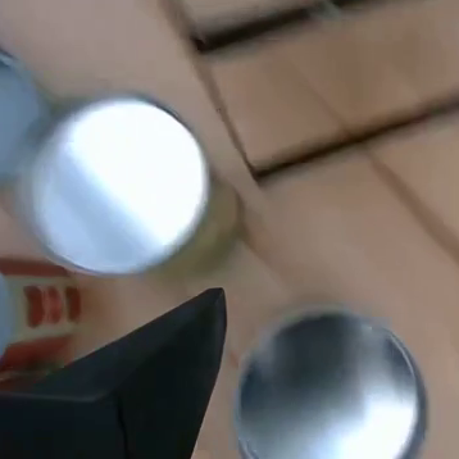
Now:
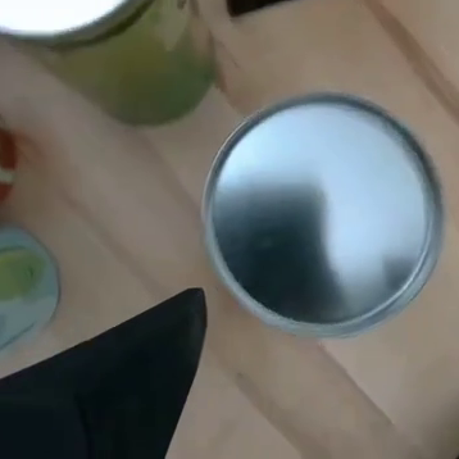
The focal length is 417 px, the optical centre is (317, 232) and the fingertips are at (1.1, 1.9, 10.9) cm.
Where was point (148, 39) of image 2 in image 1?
[198, 247]
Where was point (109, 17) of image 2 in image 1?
[174, 245]
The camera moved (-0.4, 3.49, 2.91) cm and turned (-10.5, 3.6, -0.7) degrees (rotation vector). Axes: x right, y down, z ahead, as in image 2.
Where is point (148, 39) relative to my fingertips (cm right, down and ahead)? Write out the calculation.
In image 1: (198, 247)
Lens distortion: small
With the camera's turn undone = (198, 247) rotated by (10.5, -3.6, 0.7) degrees = (168, 168)
Disparity in y = 168 - 39 = 129 px
Pixels from centre = 168 - 232 = -64 px
Depth = (focal length × move down - pixels from centre × move ahead) / disparity = (417 × 3.49 - (-64) × 2.91) / 129 = (1455.33 - (-186.24)) / 129 = 1641.57 / 129 = 12.7 cm
Right of the camera = (x - centre x) × depth / focal length = (148 - 317) × 12.7 / 417 = -5.1 cm
Down from the camera = (y - centre y) × depth / focal length = (39 - 232) × 12.7 / 417 = -5.9 cm
From the fingertips = (right, down, depth) - fingertips = (-5.1, -5.9, 12.7) - (1.1, 1.9, 10.9) = (-6.2, -7.8, 1.8) cm
Is that point where the fingertips would close? no
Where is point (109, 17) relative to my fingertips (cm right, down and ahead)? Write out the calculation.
In image 1: (174, 245)
Lens distortion: small
With the camera's turn undone = (174, 245) rotated by (10.5, -3.6, 0.7) degrees = (142, 165)
Disparity in y = 165 - 17 = 148 px
Pixels from centre = 165 - 232 = -67 px
Depth = (focal length × move down - pixels from centre × move ahead) / disparity = (417 × 3.49 - (-67) × 2.91) / 148 = (1455.33 - (-194.97)) / 148 = 1650.3 / 148 = 11.2 cm
Right of the camera = (x - centre x) × depth / focal length = (109 - 317) × 11.2 / 417 = -5.6 cm
Down from the camera = (y - centre y) × depth / focal length = (17 - 232) × 11.2 / 417 = -5.8 cm
From the fingertips = (right, down, depth) - fingertips = (-5.6, -5.8, 11.2) - (1.1, 1.9, 10.9) = (-6.7, -7.7, 0.3) cm
Is that point where the fingertips would close? no
